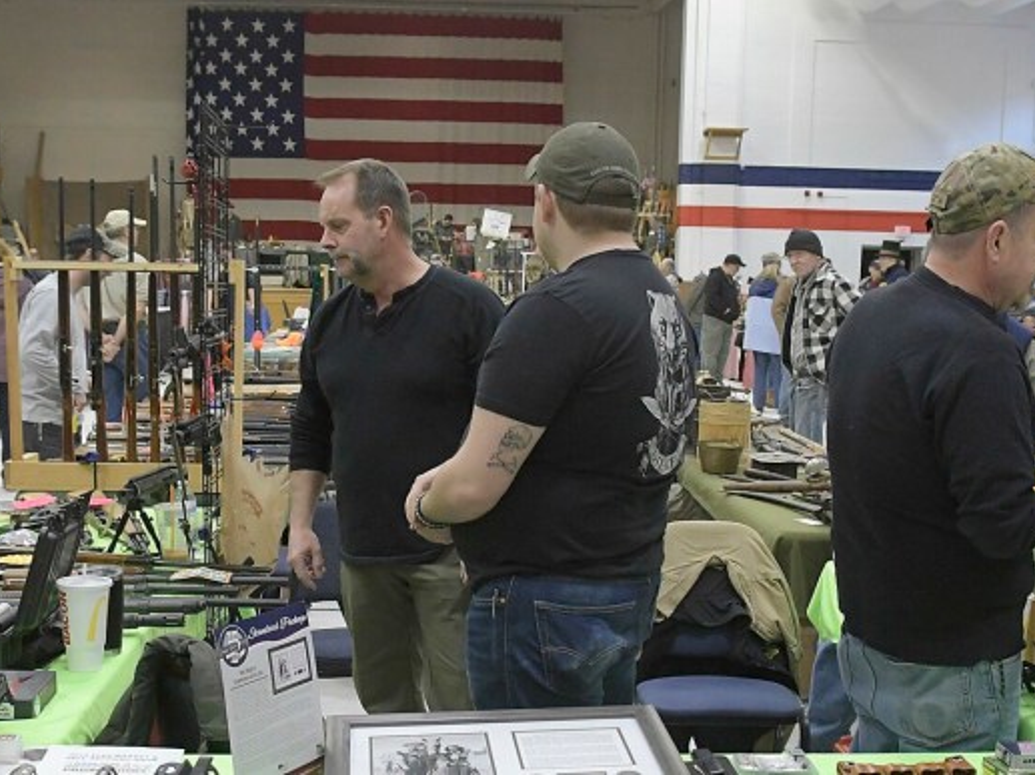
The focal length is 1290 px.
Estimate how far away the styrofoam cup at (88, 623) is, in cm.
272.9
